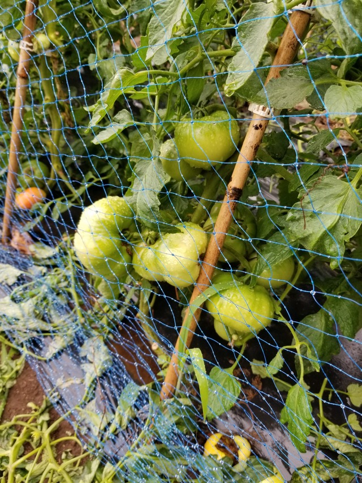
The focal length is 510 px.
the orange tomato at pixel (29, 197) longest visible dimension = 5.7 cm
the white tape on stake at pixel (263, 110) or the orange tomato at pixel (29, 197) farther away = the orange tomato
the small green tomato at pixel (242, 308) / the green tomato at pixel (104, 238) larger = the green tomato
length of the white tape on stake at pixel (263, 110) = 2.8 cm
